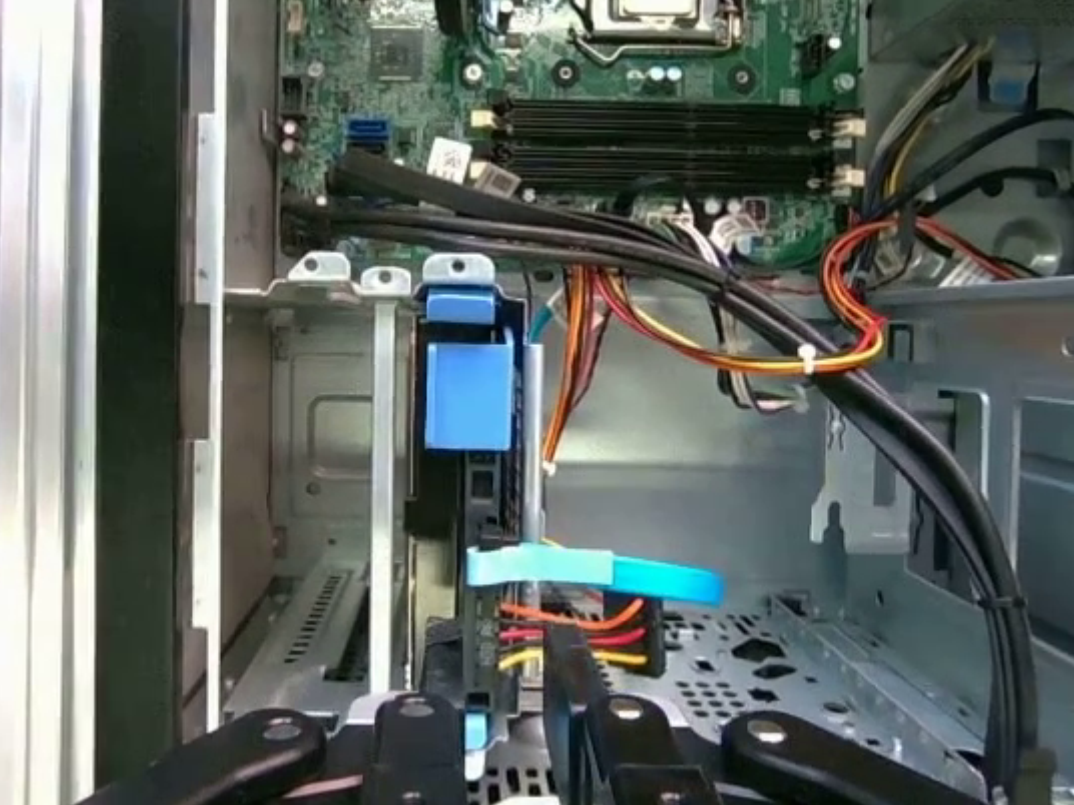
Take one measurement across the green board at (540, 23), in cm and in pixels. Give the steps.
Actual size ≈ 24.6 cm
Edge pixels: (283, 23), (858, 23)
Size in the image = 858 - 283 = 575 px
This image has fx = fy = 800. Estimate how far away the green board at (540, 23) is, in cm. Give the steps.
Depth = focal length × actual size / size in the image = 800 × 24.6 / 575 = 34.2 cm
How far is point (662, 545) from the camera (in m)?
0.353
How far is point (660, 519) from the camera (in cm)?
35.3
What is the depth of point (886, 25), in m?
0.331
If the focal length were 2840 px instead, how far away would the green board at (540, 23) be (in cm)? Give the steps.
Depth = focal length × actual size / size in the image = 2840 × 24.6 / 575 = 121.5 cm
